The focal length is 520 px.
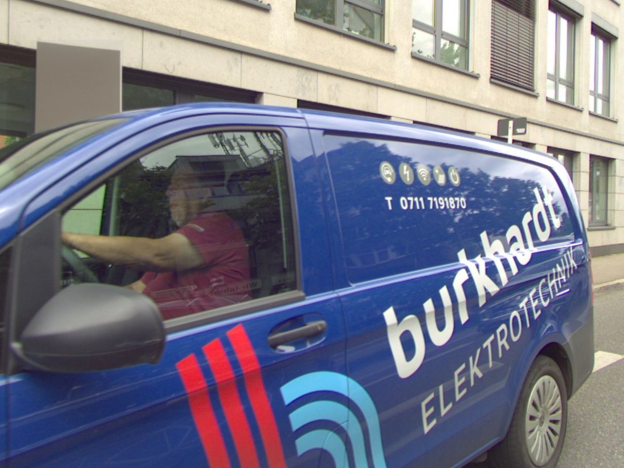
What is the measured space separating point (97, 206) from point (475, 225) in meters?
1.84

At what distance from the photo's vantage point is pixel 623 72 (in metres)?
16.0

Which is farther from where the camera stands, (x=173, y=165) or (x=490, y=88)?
(x=490, y=88)

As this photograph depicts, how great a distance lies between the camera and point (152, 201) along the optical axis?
4.77 ft

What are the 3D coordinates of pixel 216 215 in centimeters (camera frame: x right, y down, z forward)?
(-39, -7, 208)

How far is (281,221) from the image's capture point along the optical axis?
211 cm

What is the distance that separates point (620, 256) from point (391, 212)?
15.2 metres

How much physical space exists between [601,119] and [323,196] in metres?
15.8

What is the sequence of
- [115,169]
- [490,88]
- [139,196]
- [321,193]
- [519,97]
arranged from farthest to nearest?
[519,97] > [490,88] > [321,193] > [139,196] > [115,169]

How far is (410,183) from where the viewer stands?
2313 millimetres

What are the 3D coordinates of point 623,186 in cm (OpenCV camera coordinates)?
(937, -142, 1633)

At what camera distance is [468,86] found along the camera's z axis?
10.2 m

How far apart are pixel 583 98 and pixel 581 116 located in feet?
2.05

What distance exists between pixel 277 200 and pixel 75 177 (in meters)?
0.89

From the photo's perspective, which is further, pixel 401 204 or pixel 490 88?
pixel 490 88

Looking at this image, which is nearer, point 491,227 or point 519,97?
point 491,227

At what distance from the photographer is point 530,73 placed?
1214 centimetres

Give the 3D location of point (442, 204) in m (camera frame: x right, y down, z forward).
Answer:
(0.58, -0.13, 2.40)

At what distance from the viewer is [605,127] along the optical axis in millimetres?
15209

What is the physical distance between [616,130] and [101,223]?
1729cm

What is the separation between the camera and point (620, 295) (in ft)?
30.6

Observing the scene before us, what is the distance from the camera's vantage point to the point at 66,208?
4.32 feet

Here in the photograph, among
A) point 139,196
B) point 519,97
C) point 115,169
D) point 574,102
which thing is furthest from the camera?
point 574,102
